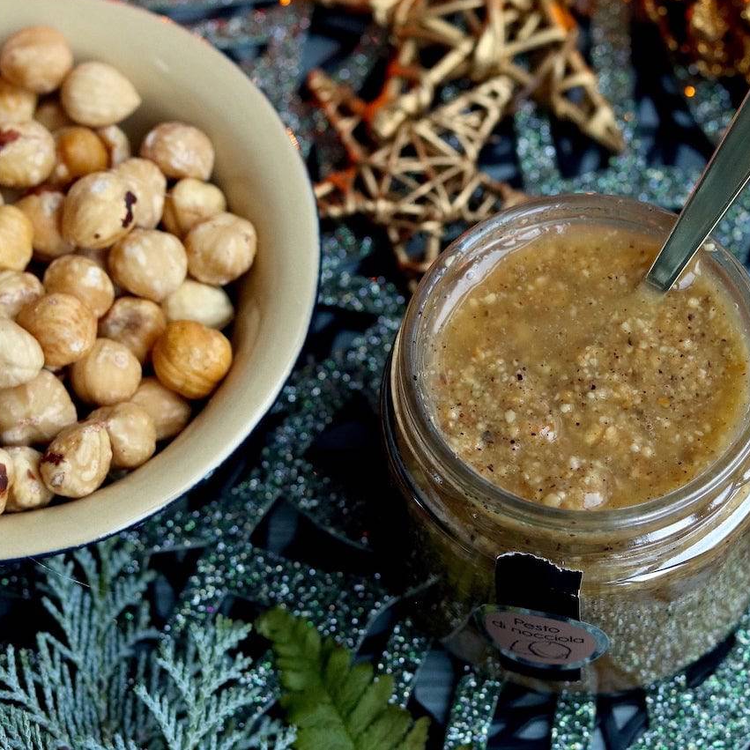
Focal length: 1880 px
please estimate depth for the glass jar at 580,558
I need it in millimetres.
Approx. 325 millimetres
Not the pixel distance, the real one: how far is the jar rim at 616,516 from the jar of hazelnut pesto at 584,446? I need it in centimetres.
Approx. 1.8 centimetres
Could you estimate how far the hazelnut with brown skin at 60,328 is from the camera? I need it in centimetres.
Approx. 35.4 centimetres
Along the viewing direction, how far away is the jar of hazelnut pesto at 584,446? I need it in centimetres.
Approx. 33.0 centimetres
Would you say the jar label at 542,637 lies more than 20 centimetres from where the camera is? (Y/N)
Y
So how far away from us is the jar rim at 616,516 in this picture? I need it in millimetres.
Approx. 316 millimetres
